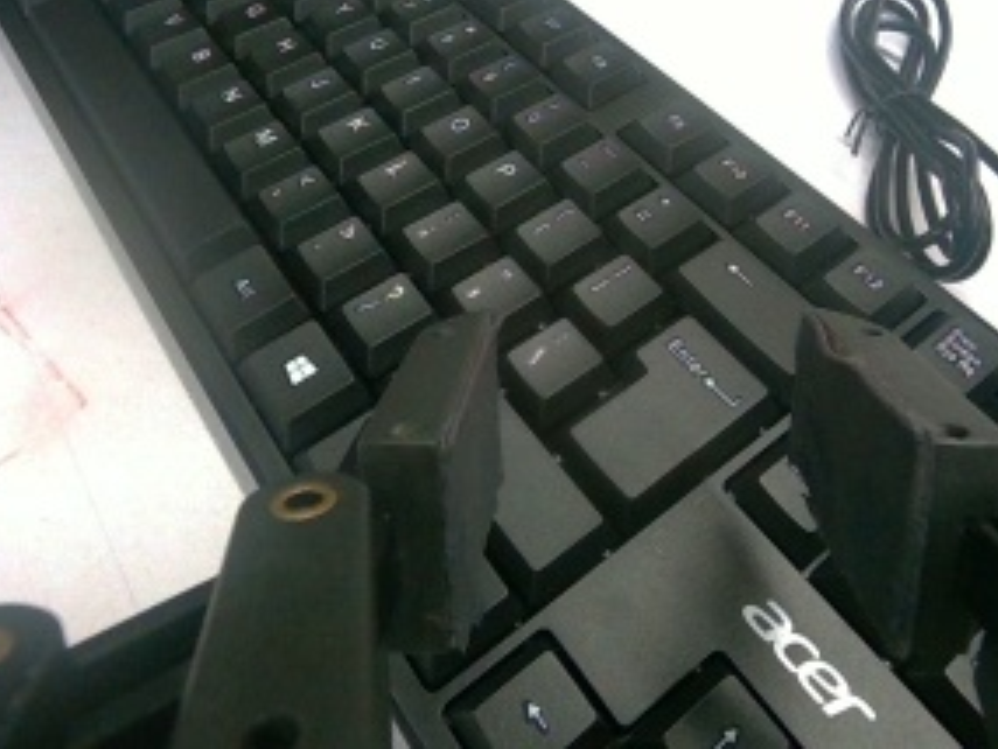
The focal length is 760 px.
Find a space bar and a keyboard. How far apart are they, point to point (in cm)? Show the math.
Space bar: at (197, 222), depth ≈ 16.0 cm
Keyboard: at (386, 152), depth ≈ 17.3 cm
Offset across the image ≈ 4.1 cm
Depth offset = 17.3 - 16.0 = 1.3 cm
Straight-line distance = √(offset across the image² + depth offset²) = √(4.1² + 1.3²) = 4.3 cm
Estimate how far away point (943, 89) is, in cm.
22.4
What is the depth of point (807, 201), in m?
0.162
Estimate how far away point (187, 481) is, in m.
0.146
